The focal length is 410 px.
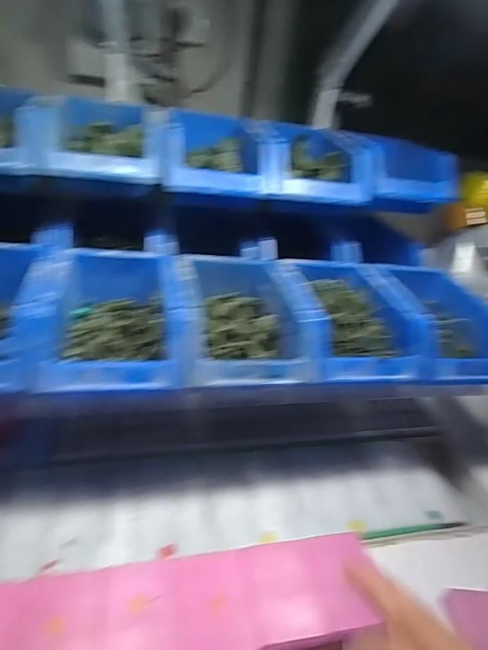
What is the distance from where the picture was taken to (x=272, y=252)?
22.20 inches

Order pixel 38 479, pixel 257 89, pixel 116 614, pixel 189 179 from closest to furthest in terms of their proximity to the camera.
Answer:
pixel 116 614 < pixel 38 479 < pixel 189 179 < pixel 257 89

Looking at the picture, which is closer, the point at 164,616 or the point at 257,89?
the point at 164,616

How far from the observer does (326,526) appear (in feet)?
1.345

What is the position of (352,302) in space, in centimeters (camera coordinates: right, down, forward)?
(12.4, -2.5, 47.2)

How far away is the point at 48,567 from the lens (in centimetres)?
34.5

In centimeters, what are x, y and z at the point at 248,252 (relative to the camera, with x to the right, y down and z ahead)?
(0.6, -9.8, 56.3)

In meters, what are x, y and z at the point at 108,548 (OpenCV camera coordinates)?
(-0.120, 0.197, 0.366)

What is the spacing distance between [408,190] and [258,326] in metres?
0.272

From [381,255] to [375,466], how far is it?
0.348 meters

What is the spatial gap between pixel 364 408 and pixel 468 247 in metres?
0.318

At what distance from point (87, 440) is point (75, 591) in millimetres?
169

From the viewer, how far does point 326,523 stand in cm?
41.3

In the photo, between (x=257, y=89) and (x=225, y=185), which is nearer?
(x=225, y=185)

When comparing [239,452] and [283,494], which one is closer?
[283,494]

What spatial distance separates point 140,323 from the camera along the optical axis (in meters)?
0.429

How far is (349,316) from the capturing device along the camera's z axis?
1.469 feet

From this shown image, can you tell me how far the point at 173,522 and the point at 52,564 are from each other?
10.6cm

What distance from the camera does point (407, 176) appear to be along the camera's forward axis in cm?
53.1

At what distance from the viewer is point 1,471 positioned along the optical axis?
1.378ft

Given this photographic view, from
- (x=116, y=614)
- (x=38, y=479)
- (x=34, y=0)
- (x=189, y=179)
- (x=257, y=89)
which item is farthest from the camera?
(x=257, y=89)

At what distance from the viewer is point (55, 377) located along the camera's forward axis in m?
0.338

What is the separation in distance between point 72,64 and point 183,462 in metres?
0.685
